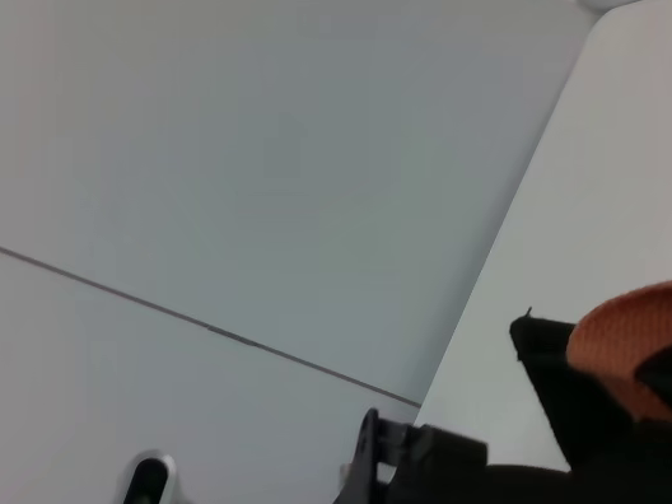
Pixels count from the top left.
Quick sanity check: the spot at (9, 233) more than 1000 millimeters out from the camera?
no

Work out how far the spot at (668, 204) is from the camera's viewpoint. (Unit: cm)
Roughly 54.4 centimeters from the viewpoint.

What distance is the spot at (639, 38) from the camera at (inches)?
I'd say 26.1 inches.

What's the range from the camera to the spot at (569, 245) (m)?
The depth is 0.635 meters.

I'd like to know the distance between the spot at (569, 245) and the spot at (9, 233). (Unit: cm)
It comes to 46.0 centimeters.

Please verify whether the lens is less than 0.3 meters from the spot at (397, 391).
no

